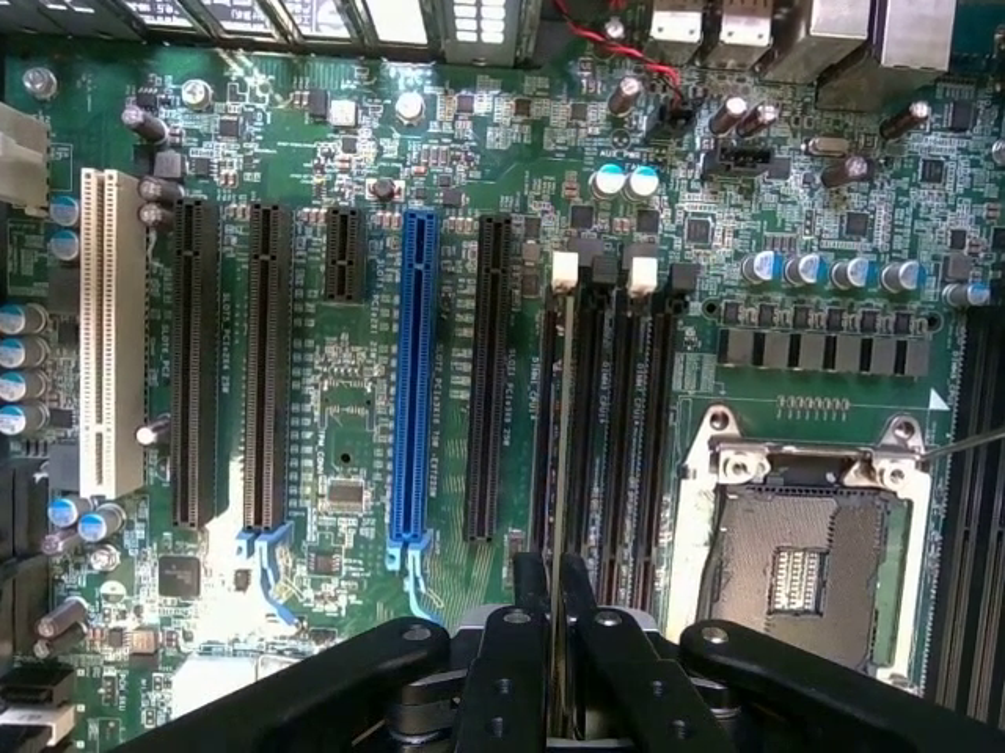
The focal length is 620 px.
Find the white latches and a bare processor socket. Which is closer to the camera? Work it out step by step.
White latches: pixel (566, 270), depth ~ 15.9 cm
Bare processor socket: pixel (800, 548), depth ~ 18.3 cm
Depths: 15.9 < 18.3
Closer to the camera: white latches
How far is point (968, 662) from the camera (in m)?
0.188
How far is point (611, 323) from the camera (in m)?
0.176
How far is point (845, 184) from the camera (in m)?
0.176
